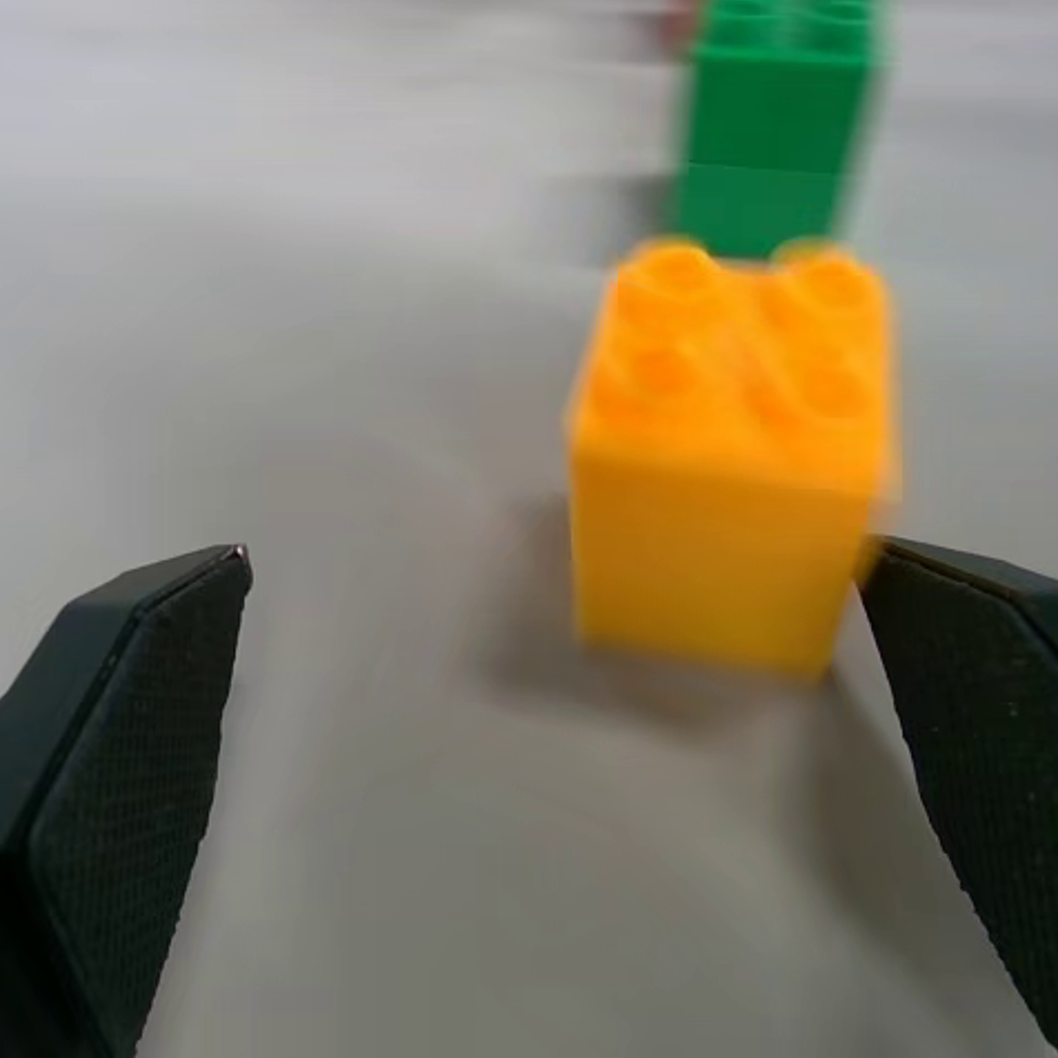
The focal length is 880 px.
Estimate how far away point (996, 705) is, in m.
0.07
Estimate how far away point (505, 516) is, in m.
0.13
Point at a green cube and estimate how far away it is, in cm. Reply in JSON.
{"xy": [783, 118], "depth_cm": 14.8}
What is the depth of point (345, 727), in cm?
11.3
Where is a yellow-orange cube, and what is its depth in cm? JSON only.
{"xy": [736, 467], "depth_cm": 9.1}
